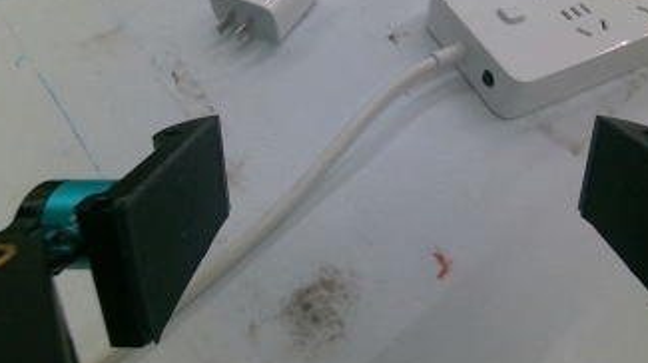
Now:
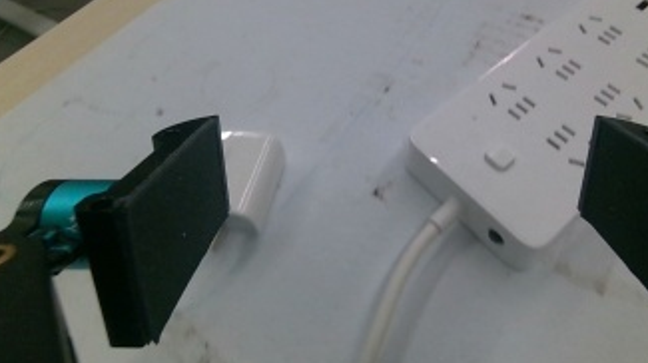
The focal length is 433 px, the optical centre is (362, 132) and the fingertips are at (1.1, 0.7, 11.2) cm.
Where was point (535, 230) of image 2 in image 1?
[526, 70]
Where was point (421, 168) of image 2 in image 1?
[436, 16]
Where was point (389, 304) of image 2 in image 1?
[374, 108]
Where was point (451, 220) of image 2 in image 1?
[451, 62]
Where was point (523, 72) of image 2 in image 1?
out of view
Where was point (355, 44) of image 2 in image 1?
out of view
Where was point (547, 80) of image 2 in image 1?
out of view
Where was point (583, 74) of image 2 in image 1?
out of view
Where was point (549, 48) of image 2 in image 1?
out of view
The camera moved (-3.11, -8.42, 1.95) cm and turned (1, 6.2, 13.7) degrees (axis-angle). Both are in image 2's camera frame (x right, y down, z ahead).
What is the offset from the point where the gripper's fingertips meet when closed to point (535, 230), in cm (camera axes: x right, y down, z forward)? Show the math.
Same point in image 1: (526, 70)
Lens distortion: small
Corrected for the turn = (526, 70) rotated by (-1, -6.2, -13.7) degrees = (457, 49)
Disparity in y = 49 - 230 = -181 px
Pixels from centre = 49 - 132 = -83 px
Depth = (focal length × move down - pixels from centre × move ahead) / disparity = (433 × (-8.42) - (-83) × 1.95) / (-181) = (-3645.86 - (-161.85)) / (-181) = -3484.01 / (-181) = 19.2 cm
Right of the camera = (x - centre x) × depth / focal length = (535 - 362) × 19.2 / 433 = 7.7 cm
Down from the camera = (y - centre y) × depth / focal length = (230 - 132) × 19.2 / 433 = 4.3 cm
Offset = (right, down, depth) - fingertips = (7.7, 4.3, 19.2) - (1.1, 0.7, 11.2) = (6.6, 3.6, 8.0) cm
Between the fingers? no
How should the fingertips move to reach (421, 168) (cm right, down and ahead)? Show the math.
Same point in image 1: (436, 16)
Lens distortion: small
Corrected for the turn = (436, 16) rotated by (-1, -6.2, -13.7) degrees = (361, 17)
Disparity in y = 17 - 168 = -151 px
Pixels from centre = 17 - 132 = -115 px
Depth = (focal length × move down - pixels from centre × move ahead) / disparity = (433 × (-8.42) - (-115) × 1.95) / (-151) = (-3645.86 - (-224.25)) / (-151) = -3421.61 / (-151) = 22.7 cm
Right of the camera = (x - centre x) × depth / focal length = (421 - 362) × 22.7 / 433 = 3.1 cm
Down from the camera = (y - centre y) × depth / focal length = (168 - 132) × 22.7 / 433 = 1.9 cm
Offset = (right, down, depth) - fingertips = (3.1, 1.9, 22.7) - (1.1, 0.7, 11.2) = (2.0, 1.2, 11.5) cm
Between the fingers? no
